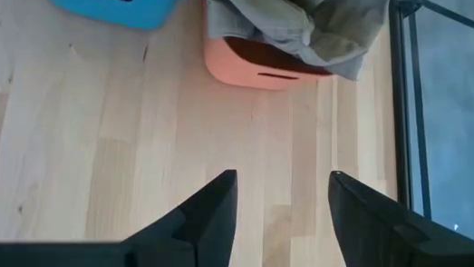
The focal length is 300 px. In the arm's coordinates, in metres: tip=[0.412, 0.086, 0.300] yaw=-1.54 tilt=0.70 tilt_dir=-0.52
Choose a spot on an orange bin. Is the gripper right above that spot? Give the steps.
Orange bin: pixel (246, 63)
Going straight down, the gripper lands at: (169, 201)
Error right in the image ≈ 0.062 m
Error up in the image ≈ 0.155 m
Image right, in the arm's axes = (cos(yaw), sin(yaw)) = (cos(-1.54), sin(-1.54)) = (0.031, -1.000)
Image up, in the arm's axes = (-sin(yaw), cos(yaw)) = (1.000, 0.031)
Move = error right × image right + error up × image up = 0.062 × (0.031, -1.000) + 0.155 × (1.000, 0.031) = (0.157, -0.057) m
Goal = tip + move = (0.412, 0.086) + (0.157, -0.057) = (0.569, 0.029) m
Distance to move = √(0.157² + (-0.057)²) = 0.167 m
Lined up (within 0.02 m)? 0.167 ≥ 0.02, so no
